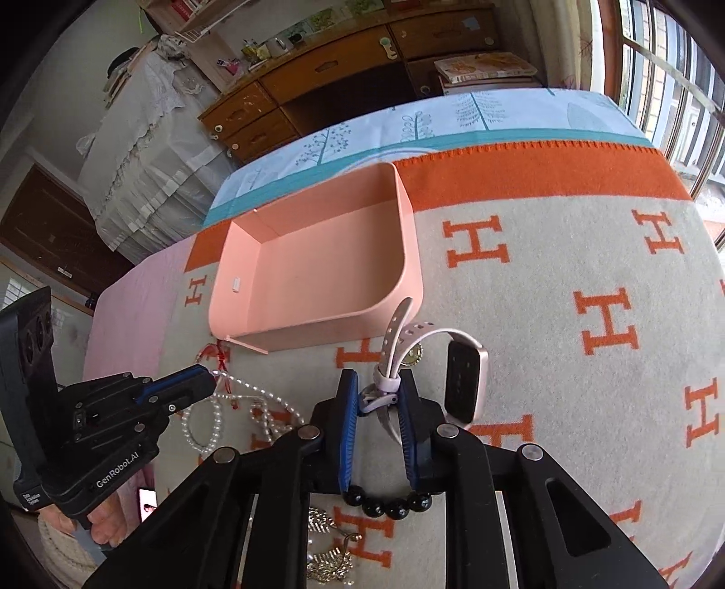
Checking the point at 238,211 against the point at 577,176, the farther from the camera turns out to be the point at 238,211.
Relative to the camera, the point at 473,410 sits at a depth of 12.8 centimeters.
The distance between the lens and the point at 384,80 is 73.9 centimeters.
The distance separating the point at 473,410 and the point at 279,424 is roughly 15.5 centimeters.
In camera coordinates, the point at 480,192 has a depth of 21.1 centimeters.
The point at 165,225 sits 124.2 centimeters from the camera.
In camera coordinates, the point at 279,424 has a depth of 20.6 centimeters.
